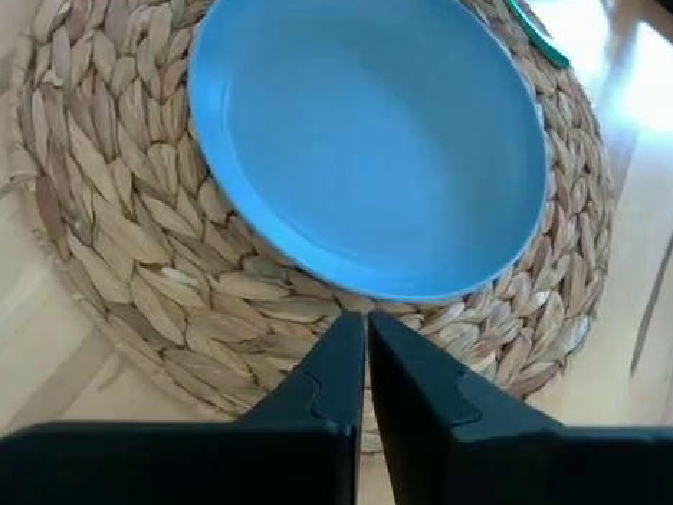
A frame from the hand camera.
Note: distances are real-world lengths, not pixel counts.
How far is pixel [84, 390] located from pixel [650, 374]?
=> Approximately 33.0 cm.
How far is pixel [650, 363] located from pixel [253, 367]?
=> Approximately 26.4 cm.
How far is pixel [535, 186] located from pixel [104, 370]?
=> Approximately 24.0 cm.
As seen in the photo, which lies farther from the camera: pixel [535, 186] or pixel [204, 69]?
=> Pixel [535, 186] is the farther one.
Who's closer to the camera, pixel [650, 374] or pixel [253, 367]?
=> Pixel [253, 367] is closest.
Which is nearer in depth, pixel [104, 370] or pixel [650, 363]?
=> Pixel [104, 370], I think.
